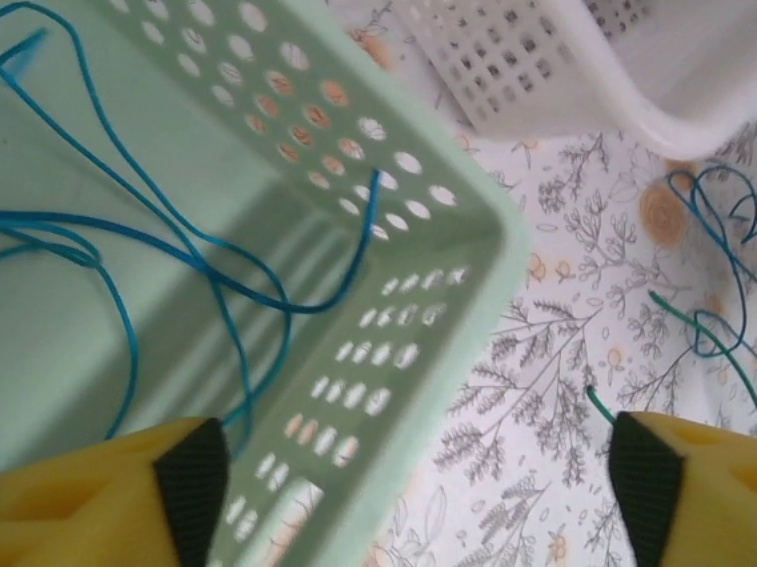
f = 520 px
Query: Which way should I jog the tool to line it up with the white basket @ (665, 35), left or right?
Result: right
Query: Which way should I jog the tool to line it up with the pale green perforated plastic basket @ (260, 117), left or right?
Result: left
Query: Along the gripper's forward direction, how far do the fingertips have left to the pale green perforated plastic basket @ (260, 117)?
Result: Approximately 11.1cm.
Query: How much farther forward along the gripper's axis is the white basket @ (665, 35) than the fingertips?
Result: About 25.1cm, forward only.
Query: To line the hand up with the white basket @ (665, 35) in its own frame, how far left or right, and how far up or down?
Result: Move the gripper 14.5cm to the right and 5.3cm up.
